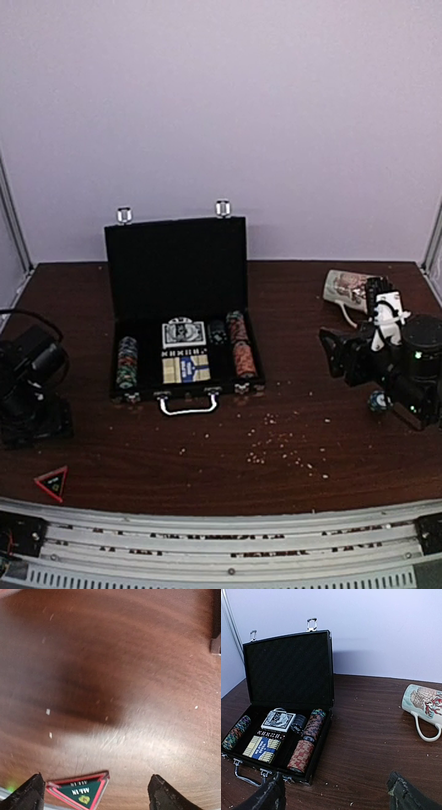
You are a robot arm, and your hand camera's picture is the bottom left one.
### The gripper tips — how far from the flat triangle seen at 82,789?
approximately 6.8 cm

